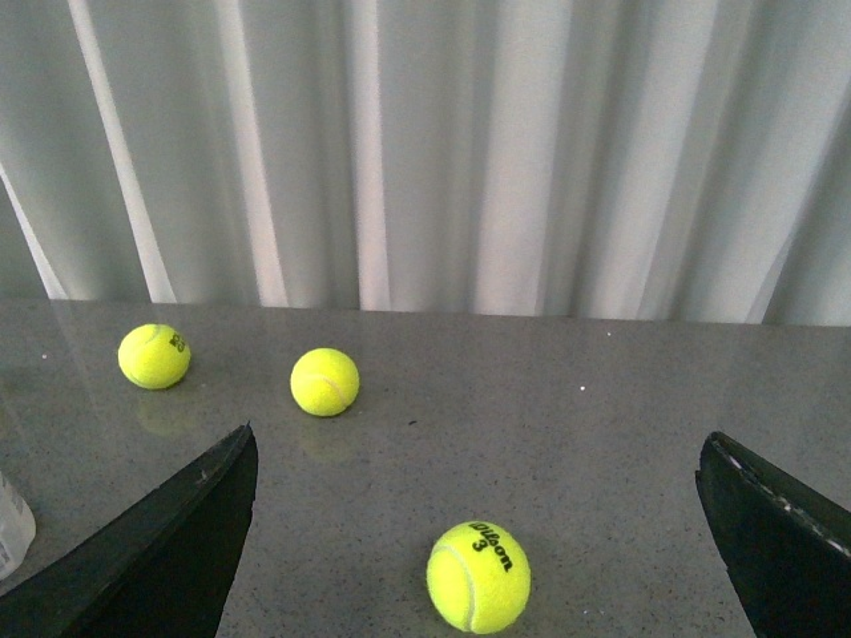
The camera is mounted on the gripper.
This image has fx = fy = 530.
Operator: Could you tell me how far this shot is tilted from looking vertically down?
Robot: 61°
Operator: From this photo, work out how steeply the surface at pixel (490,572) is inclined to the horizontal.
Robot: 28°
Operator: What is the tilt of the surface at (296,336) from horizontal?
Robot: 0°
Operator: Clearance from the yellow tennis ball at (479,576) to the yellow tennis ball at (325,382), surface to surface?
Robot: 201mm
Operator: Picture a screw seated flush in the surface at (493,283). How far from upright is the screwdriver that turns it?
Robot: 88°
